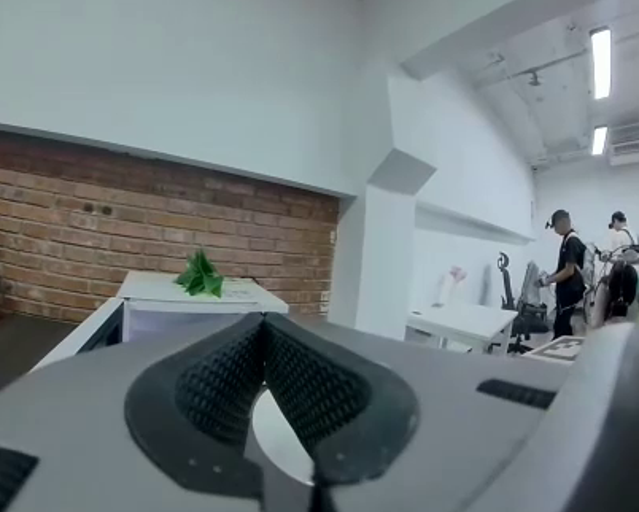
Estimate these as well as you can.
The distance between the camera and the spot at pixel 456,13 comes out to 0.75 m.
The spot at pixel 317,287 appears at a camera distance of 1.22 m.
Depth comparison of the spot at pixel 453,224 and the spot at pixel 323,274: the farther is the spot at pixel 453,224.
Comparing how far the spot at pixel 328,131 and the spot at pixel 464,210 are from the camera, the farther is the spot at pixel 464,210.
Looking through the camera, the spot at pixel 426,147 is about 1.15 m away.
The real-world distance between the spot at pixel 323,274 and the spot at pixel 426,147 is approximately 0.84 m.
